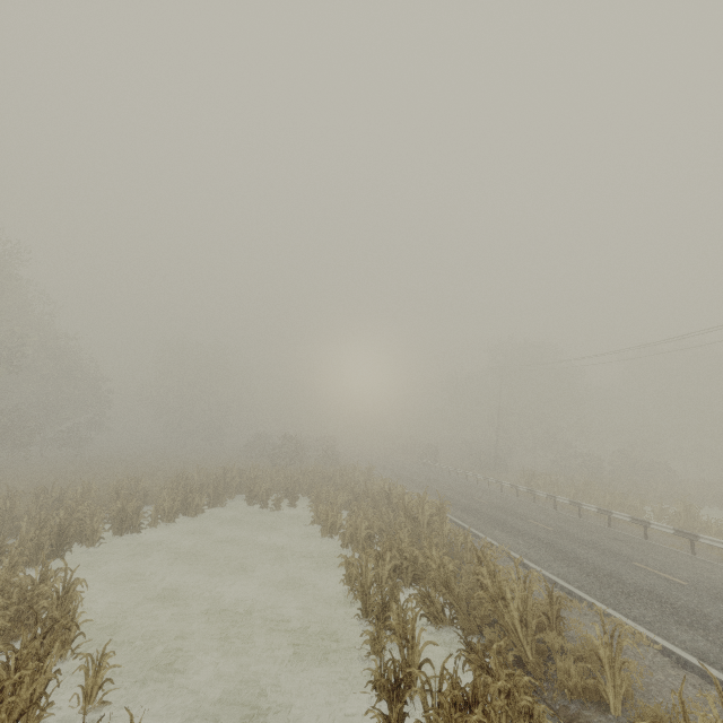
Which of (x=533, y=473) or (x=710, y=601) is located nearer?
(x=710, y=601)

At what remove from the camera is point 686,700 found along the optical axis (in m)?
6.46

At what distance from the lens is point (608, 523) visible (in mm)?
18500

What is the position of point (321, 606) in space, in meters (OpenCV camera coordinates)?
(-1.22, 7.45, 11.01)

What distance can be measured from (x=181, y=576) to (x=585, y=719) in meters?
12.2

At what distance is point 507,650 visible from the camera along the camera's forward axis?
8.02 m

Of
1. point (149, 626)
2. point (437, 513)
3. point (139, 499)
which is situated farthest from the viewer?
point (139, 499)

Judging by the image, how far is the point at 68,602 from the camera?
7.81 meters

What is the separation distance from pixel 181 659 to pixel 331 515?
8.71 metres

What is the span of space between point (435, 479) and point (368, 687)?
1011 inches

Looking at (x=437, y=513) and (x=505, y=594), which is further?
(x=437, y=513)

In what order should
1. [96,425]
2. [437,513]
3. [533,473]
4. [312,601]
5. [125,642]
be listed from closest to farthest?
1. [125,642]
2. [312,601]
3. [437,513]
4. [533,473]
5. [96,425]

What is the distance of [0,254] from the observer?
25.0 meters

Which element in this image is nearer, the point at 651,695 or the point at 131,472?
the point at 651,695

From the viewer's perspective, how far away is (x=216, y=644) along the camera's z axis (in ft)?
29.2

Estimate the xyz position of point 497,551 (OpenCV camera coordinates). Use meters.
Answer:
(5.21, 7.29, 13.84)

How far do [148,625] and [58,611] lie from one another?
2650mm

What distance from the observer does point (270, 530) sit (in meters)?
18.7

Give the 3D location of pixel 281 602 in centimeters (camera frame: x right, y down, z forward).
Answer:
(-245, 742, 1112)

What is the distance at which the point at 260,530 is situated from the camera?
18562mm
